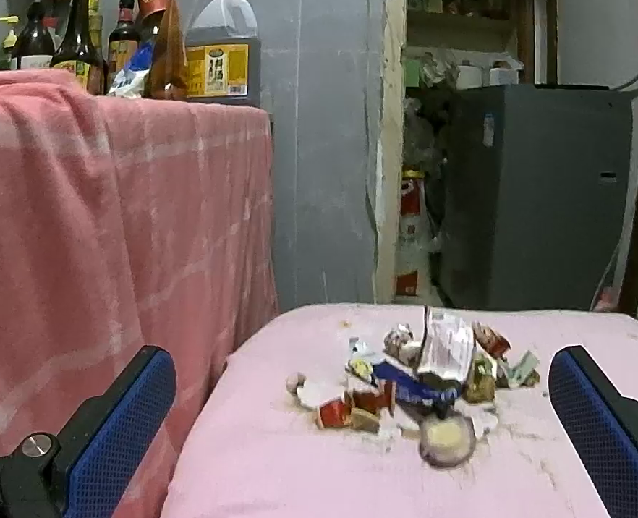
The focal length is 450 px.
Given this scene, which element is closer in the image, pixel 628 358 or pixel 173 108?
pixel 173 108

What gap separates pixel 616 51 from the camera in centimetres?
115.8

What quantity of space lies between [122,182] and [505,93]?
1.124m

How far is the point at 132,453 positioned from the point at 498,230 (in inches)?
49.50

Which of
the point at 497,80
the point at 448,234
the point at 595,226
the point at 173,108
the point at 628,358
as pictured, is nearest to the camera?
the point at 173,108

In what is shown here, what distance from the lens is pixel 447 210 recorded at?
1665 mm

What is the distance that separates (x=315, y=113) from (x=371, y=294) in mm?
378

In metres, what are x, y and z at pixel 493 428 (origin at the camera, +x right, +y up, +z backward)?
(0.128, -0.131, -0.299)

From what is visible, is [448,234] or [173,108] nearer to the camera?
[173,108]

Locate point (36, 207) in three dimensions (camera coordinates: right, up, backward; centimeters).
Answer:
(-12.3, 1.9, -16.3)

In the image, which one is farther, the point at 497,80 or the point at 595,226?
the point at 497,80

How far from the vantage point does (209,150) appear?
1.340 feet

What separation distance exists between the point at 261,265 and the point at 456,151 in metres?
1.075

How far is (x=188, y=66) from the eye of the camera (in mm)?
687

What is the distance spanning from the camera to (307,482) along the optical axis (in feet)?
0.885

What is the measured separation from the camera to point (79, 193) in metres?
0.192

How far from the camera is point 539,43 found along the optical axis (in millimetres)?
1735

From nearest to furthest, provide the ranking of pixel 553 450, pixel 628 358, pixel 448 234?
pixel 553 450 → pixel 628 358 → pixel 448 234

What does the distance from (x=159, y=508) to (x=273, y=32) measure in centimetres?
77.3

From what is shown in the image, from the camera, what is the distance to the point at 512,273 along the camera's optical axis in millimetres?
1248

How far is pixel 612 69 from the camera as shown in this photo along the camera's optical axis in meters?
1.208

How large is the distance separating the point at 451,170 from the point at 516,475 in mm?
1463

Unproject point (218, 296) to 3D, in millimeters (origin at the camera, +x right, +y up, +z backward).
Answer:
(-109, -42, -474)
